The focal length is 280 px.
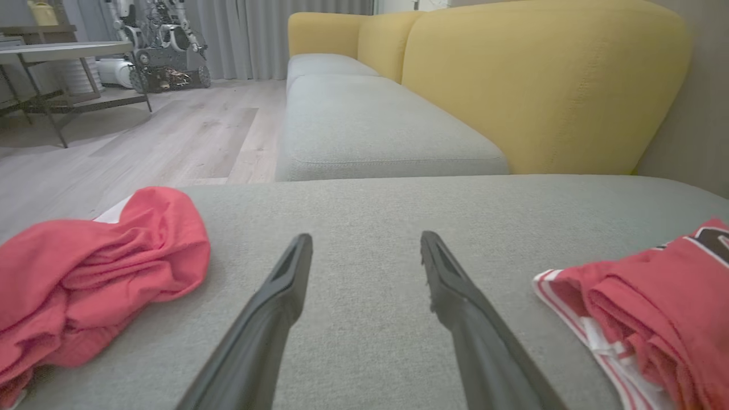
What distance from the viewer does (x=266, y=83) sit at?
3.143m

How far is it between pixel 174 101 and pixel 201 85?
61.7 cm

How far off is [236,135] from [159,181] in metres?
0.614

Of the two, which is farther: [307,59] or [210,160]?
[307,59]

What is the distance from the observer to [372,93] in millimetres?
1031

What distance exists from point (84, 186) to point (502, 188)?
1.513 m

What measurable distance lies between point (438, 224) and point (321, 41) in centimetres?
277.9

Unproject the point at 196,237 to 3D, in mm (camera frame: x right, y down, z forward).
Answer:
(-143, 18, 232)

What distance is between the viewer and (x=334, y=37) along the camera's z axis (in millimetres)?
2499

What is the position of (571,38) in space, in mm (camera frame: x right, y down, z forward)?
(434, -376, 562)

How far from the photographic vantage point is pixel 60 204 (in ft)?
3.216

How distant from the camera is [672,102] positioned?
59.7 centimetres

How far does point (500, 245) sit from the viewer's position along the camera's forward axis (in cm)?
30.0

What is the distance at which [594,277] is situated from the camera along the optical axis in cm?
20.9

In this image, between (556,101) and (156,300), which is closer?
(156,300)

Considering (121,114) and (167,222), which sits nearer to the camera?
(167,222)

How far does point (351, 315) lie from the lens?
0.732ft
